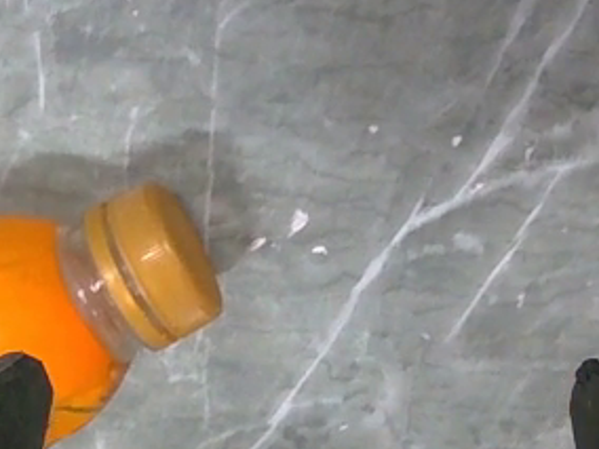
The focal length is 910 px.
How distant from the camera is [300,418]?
273 mm

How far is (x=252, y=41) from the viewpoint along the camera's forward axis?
24.5 cm

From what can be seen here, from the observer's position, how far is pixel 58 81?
0.25 meters

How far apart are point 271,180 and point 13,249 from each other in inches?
2.81

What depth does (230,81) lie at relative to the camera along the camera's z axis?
248 mm

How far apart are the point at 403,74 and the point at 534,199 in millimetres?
51

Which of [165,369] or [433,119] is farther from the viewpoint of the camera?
[165,369]

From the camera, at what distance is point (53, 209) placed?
10.22 inches

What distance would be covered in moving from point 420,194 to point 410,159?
1.1 cm

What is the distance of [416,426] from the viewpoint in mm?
272

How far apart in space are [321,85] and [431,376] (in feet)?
0.30

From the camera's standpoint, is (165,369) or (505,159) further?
(165,369)

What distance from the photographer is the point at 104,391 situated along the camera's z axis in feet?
0.76

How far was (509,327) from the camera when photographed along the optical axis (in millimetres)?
263

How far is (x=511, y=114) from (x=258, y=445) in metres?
0.12

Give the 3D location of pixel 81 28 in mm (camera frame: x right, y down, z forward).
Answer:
(-57, -52, 246)

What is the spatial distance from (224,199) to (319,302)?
4.0 cm

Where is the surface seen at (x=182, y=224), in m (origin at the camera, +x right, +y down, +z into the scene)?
(-0.030, 0.000, 0.239)

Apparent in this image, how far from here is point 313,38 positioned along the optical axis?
0.24m

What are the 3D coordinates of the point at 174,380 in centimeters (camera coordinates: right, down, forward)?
(-3.7, 4.7, 27.2)
